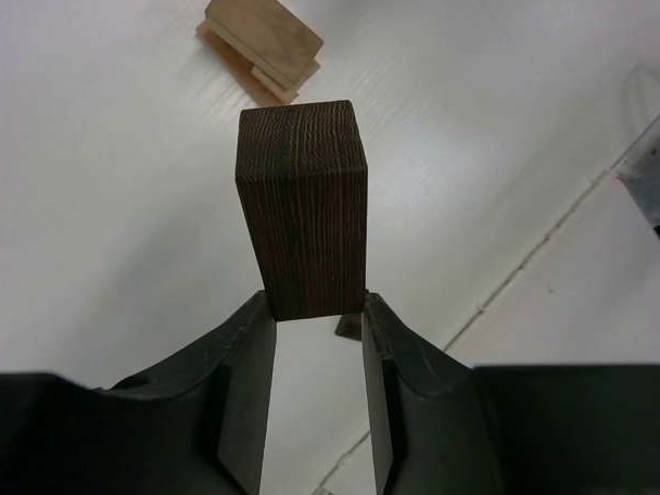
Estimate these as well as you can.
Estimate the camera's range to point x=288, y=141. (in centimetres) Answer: 10.1 centimeters
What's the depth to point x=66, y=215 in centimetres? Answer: 29.3 centimeters
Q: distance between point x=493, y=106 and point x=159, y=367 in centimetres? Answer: 34.9 centimeters
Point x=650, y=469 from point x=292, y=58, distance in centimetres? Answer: 24.4 centimeters
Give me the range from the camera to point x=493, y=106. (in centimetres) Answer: 35.2 centimeters
